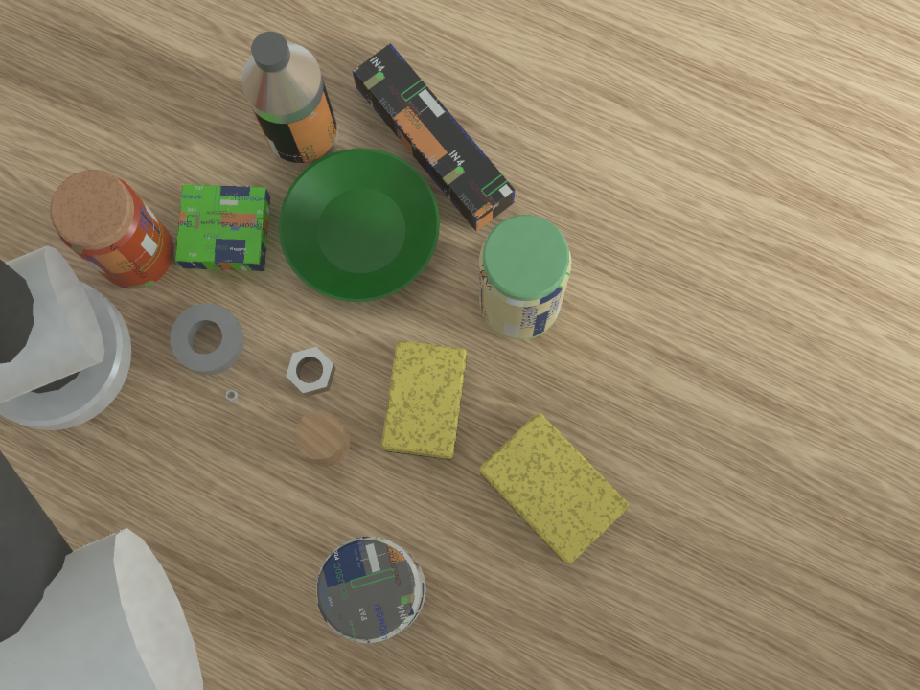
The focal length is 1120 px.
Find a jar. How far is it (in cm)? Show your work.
Location: (111, 229)
Edges: (83, 258), (141, 200)
Size in pixels = sqrt((141 - 83)**2 + (258 - 200)**2) = 82 px
Physical size ~ 6.8 cm
Distance from the camera = focal length * physical size / size in pixels = 1120 * 6.8 / 82 = 92.9 cm
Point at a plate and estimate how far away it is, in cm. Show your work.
Location: (358, 224)
Edges: (279, 224), (439, 224)
Size in pixels = 439 - 279 = 160 px
Physical size ~ 14.9 cm
Distance from the camera = focal length * physical size / size in pixels = 1120 * 14.9 / 160 = 104.3 cm
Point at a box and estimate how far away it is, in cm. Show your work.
Location: (433, 137)
Edges: (412, 154), (454, 118)
Size in pixels = sqrt((454 - 412)**2 + (154 - 118)**2) = 55 px
Physical size ~ 5.1 cm
Distance from the camera = focal length * physical size / size in pixels = 1120 * 5.1 / 55 = 103.9 cm
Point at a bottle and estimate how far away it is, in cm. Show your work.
Location: (289, 101)
Edges: (254, 114), (323, 82)
Size in pixels = sqrt((323 - 254)**2 + (114 - 82)**2) = 76 px
Physical size ~ 6.6 cm
Distance from the camera = focal length * physical size / size in pixels = 1120 * 6.6 / 76 = 97.3 cm
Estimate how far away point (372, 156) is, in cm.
106.2
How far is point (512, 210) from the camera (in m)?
1.070
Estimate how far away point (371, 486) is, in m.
1.017
